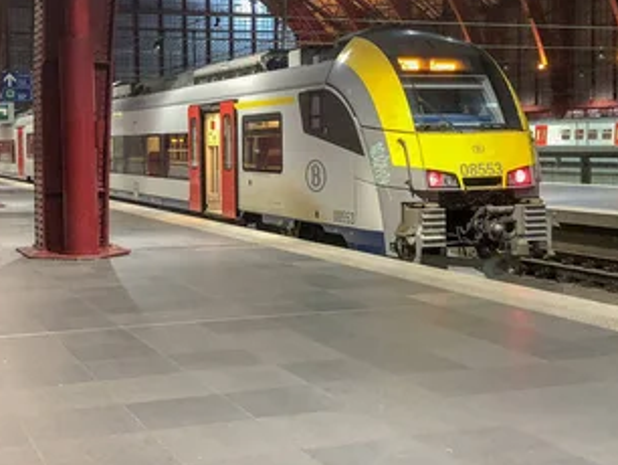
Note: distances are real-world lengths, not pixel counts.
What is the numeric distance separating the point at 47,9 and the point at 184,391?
7.63 m

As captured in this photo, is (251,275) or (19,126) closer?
(251,275)

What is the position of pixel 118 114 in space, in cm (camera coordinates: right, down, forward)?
(-493, -305, 2423)

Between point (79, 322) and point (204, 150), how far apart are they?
35.4 feet

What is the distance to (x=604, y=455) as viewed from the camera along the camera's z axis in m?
4.53

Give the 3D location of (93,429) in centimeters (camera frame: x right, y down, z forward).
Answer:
(-109, 100, 484)

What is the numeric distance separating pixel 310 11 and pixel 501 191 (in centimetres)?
4382

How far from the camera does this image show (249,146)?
1596 centimetres

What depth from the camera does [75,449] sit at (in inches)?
178

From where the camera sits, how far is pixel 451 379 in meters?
5.82

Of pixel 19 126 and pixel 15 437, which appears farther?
pixel 19 126

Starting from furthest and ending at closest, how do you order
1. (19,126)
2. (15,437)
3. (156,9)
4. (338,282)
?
(156,9) > (19,126) > (338,282) > (15,437)

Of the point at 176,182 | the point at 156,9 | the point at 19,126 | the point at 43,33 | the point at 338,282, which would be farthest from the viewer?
the point at 156,9

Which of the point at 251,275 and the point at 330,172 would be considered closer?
the point at 251,275

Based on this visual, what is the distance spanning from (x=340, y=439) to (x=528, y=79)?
4146cm

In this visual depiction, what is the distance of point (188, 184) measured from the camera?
62.5 feet

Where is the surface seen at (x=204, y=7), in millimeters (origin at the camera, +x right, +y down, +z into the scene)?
(-6131, -13269, 55303)

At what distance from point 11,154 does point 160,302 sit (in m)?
34.0

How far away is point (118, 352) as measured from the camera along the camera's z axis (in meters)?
6.52

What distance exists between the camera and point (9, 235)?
560 inches

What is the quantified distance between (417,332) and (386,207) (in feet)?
16.5

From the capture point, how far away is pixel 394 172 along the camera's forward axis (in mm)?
11913

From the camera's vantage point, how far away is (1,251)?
1221cm
